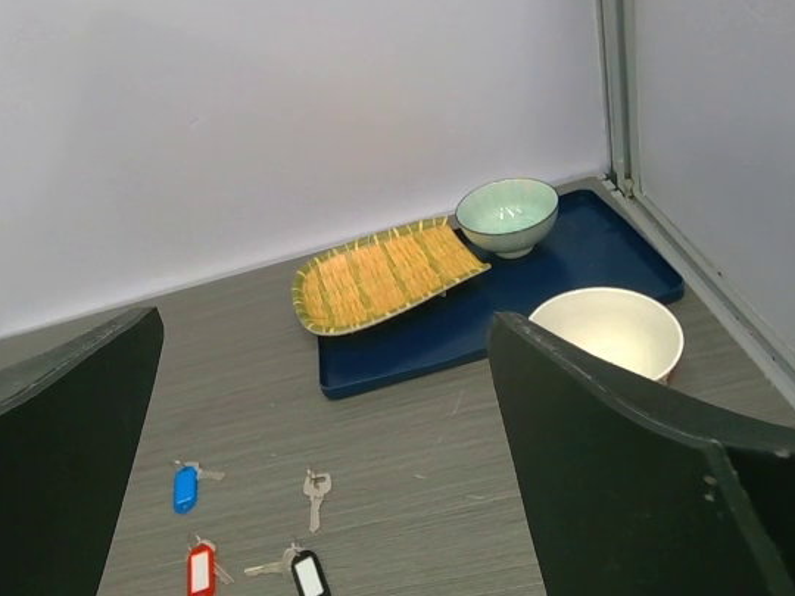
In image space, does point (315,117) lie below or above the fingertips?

Point (315,117) appears above the fingertips in the image.

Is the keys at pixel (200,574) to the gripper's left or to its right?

From what I can see, left.

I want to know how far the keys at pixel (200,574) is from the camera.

The camera is 46 centimeters from the keys at pixel (200,574).

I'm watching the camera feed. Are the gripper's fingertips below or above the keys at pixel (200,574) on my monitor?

The gripper's fingertips appear above the keys at pixel (200,574) in the picture.

